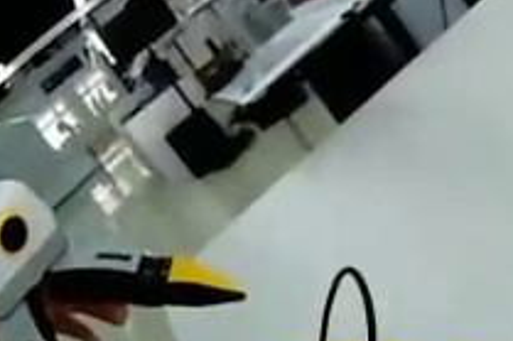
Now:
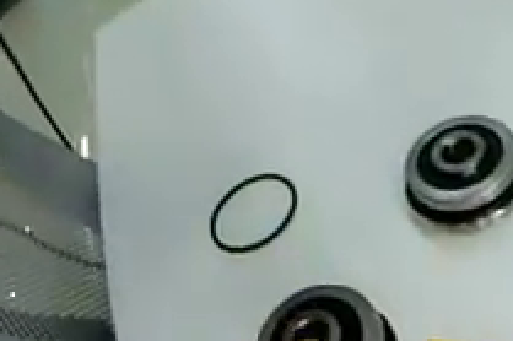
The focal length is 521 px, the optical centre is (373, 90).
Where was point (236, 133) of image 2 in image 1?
out of view
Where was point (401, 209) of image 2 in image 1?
out of view
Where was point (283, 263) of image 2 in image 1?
out of view
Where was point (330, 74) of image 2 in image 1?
[410, 317]
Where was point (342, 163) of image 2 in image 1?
out of view
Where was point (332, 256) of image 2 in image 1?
out of view
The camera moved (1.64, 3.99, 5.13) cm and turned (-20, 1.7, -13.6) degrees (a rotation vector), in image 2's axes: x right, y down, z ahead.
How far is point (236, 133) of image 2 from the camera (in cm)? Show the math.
In image 1: out of view, so can't triangulate
Depth ≈ 27.4 cm
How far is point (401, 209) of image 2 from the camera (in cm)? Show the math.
In image 1: out of view, so can't triangulate
Depth ≈ 19.5 cm
